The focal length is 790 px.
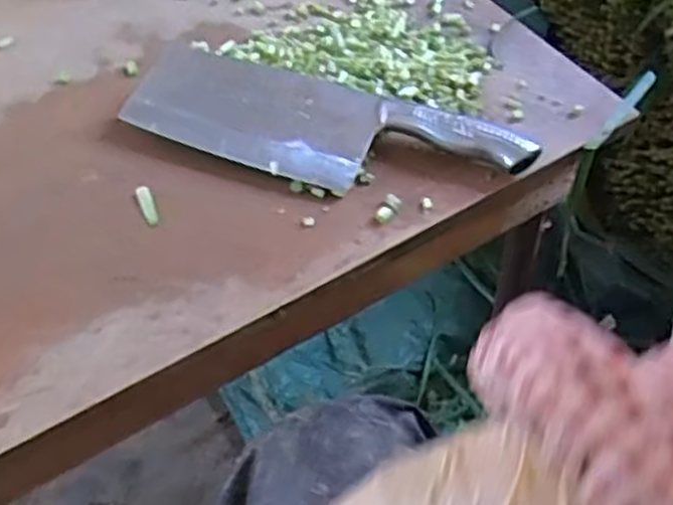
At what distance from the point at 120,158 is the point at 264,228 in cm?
12.3

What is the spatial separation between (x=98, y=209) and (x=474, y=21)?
33.6cm

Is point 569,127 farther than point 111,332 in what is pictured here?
Yes

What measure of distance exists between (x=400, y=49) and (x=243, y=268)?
22.9 centimetres

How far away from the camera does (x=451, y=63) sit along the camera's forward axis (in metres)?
0.612

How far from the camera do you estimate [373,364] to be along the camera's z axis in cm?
87.6

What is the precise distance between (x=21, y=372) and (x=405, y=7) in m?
0.416

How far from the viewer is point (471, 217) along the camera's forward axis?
1.820 ft

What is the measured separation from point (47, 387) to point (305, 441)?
0.157 meters

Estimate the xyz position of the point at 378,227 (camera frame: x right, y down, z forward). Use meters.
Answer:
(0.028, -0.016, 0.523)

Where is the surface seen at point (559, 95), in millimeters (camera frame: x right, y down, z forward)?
(169, -119, 593)

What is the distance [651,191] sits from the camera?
34.17 inches

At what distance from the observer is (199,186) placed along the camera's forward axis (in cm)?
54.9

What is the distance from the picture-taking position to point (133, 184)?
551 millimetres

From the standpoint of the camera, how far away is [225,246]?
0.521 m

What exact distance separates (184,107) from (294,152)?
3.59 inches

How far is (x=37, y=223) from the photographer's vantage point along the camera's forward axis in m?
0.533

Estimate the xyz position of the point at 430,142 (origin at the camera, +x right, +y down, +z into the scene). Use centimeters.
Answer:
(6.6, -7.7, 55.0)

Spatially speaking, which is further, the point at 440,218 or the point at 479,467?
the point at 440,218

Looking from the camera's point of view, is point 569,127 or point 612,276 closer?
point 569,127

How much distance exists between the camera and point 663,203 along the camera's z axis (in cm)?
85.6

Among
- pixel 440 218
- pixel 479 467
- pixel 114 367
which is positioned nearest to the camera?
pixel 479 467

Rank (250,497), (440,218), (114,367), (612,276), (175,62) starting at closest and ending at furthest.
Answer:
(250,497) < (114,367) < (440,218) < (175,62) < (612,276)
